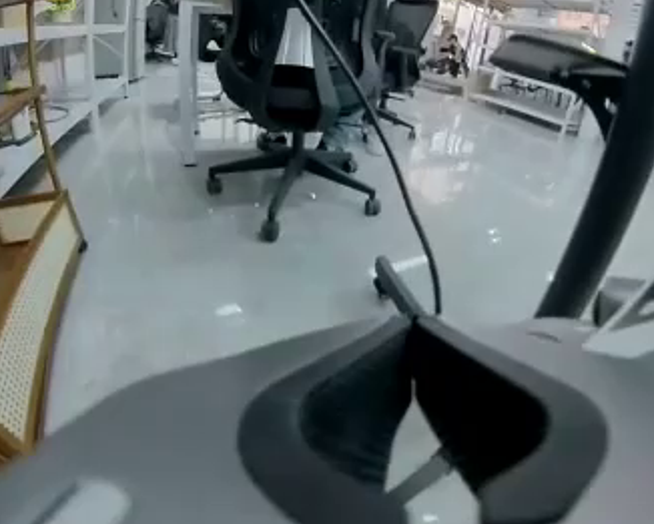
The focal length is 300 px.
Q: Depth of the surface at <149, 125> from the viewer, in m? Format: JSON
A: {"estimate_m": 1.727}
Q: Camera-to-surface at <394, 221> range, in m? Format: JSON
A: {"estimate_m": 1.084}
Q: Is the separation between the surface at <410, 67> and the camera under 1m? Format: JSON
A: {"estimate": false}
